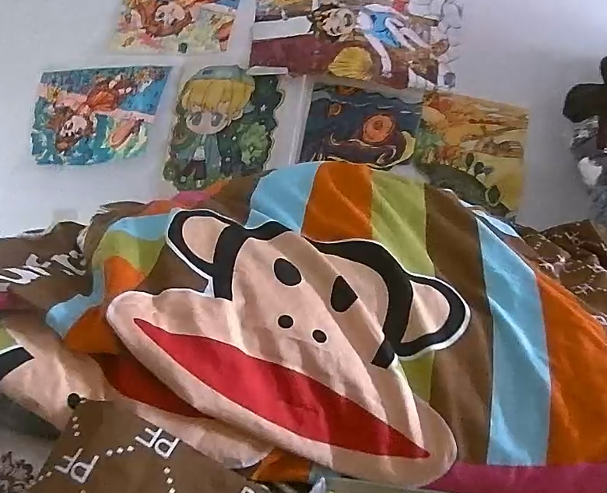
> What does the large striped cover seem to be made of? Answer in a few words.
Soft fabric
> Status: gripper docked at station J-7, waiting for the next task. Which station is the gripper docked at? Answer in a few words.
Station J-7
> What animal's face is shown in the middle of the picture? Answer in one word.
Monkey
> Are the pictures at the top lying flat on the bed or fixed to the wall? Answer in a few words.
Fixed to the wall
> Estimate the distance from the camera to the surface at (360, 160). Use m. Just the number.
1.34
